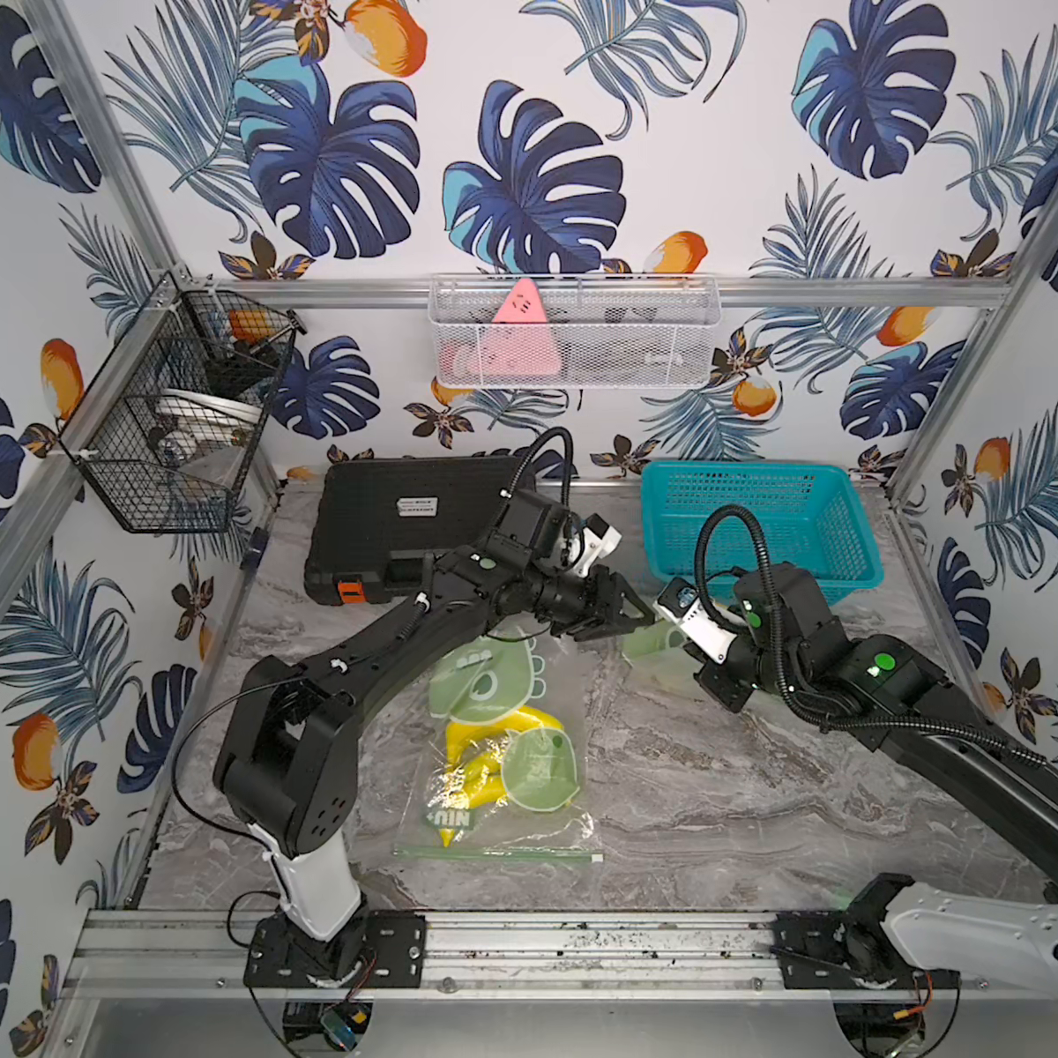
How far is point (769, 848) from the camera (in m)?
0.84
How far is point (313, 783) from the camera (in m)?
0.46
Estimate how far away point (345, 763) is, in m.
0.48
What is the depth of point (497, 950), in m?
0.77
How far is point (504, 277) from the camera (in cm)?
95.3
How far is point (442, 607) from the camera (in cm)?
58.4
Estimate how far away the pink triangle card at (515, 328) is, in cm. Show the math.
Physical size ≈ 12.8 cm
Edge pixels: (515, 281), (515, 376)
Apparent size = 376 − 281 = 95 px
Focal length ≈ 660 px
Depth = focal length × physical size / apparent size = 660 × 12.8 / 95 = 88.9 cm
